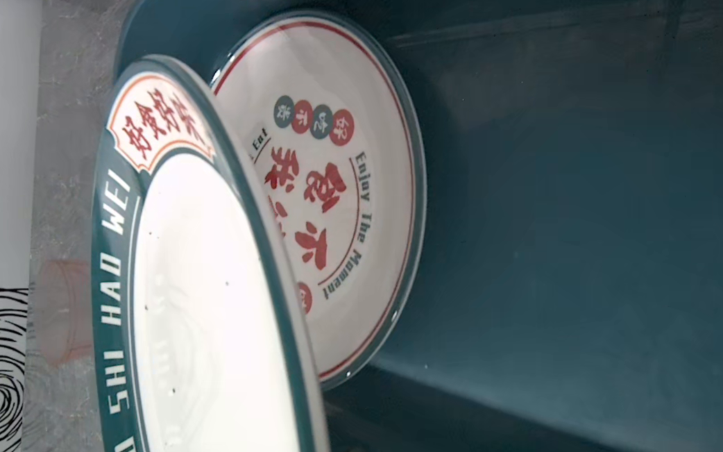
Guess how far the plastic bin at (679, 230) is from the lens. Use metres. 0.175 m
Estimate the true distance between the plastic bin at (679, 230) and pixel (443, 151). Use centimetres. 9.7 cm
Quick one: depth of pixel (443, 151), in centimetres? 22.8 cm
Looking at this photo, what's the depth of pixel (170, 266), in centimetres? 18.7 cm
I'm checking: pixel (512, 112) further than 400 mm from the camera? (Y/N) N
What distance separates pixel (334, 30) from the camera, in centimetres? 23.6 cm
